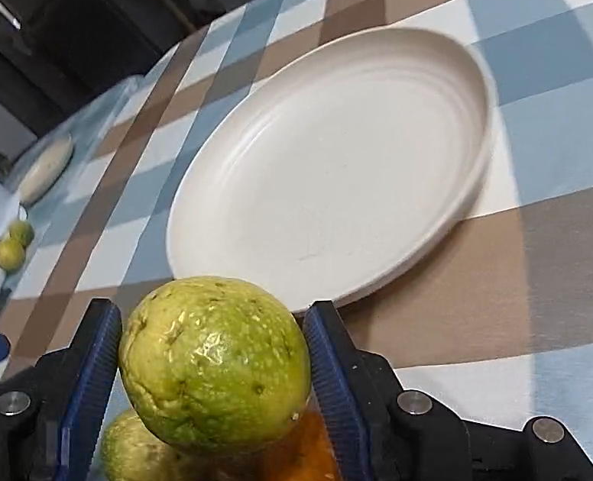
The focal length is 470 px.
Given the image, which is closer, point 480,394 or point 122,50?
point 480,394

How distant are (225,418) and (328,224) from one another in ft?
0.499

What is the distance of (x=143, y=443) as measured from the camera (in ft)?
0.526

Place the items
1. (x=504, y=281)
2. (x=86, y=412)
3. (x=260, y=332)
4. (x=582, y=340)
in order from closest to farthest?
(x=86, y=412) → (x=260, y=332) → (x=582, y=340) → (x=504, y=281)

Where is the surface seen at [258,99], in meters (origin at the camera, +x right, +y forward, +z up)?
(-0.025, 0.315, 0.097)

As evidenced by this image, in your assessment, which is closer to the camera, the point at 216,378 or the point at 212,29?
the point at 216,378

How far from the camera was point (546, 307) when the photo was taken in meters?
0.153

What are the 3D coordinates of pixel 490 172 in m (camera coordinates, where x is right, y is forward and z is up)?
(0.090, 0.201, 0.029)

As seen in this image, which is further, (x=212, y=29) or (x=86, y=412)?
(x=212, y=29)

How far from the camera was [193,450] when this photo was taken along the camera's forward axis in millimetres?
103

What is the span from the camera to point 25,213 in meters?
0.858

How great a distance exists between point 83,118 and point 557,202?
1119 mm

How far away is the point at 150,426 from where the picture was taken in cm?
10.3

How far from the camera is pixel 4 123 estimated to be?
8.848 ft

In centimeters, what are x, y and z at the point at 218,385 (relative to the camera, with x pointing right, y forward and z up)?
(-1.6, 9.7, -3.1)

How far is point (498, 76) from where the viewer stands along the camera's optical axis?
0.231m

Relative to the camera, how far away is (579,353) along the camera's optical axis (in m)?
0.136

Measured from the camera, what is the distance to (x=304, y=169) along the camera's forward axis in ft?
0.903

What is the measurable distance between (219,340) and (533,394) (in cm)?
10.9

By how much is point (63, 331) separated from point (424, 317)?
0.276m

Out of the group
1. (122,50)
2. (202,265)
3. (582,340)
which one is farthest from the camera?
(122,50)

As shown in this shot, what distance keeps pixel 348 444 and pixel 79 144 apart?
1015mm

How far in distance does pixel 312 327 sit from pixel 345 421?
31mm
